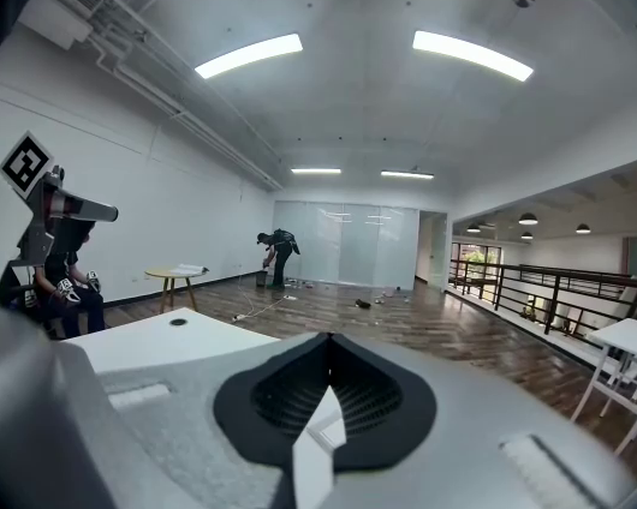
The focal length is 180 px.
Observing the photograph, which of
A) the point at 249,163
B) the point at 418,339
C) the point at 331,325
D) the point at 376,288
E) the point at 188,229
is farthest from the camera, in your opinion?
the point at 376,288

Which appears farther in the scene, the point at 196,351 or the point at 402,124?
the point at 402,124

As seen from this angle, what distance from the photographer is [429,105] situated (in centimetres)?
209.0

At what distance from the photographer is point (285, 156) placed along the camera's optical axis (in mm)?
4277

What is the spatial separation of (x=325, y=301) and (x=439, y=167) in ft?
13.654

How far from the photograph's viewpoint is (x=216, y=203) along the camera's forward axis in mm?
3178

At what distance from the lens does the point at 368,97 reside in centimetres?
227.0

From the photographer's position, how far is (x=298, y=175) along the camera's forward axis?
473.2 centimetres

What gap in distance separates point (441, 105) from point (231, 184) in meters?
4.068

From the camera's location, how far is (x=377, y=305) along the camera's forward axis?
3007mm

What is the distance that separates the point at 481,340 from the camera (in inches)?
63.00

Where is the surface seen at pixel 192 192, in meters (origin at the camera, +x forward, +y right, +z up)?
(2.622, -2.075, 1.002)

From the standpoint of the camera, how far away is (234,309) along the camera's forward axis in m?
2.373

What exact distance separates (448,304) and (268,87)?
4976mm

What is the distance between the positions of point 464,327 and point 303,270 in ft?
12.051

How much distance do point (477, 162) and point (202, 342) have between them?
4.802m

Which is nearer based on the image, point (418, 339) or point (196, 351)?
point (196, 351)

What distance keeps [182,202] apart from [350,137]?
11.094 ft

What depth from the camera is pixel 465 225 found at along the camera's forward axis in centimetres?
398.2

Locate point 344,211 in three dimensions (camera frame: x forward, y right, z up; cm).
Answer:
(448.1, 64.6, 107.6)

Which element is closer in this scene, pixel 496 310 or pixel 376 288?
pixel 496 310

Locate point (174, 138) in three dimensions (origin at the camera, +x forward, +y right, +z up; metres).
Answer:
(2.050, -2.140, 1.680)

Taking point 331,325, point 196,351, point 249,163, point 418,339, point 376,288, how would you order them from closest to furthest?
point 196,351 < point 418,339 < point 331,325 < point 249,163 < point 376,288
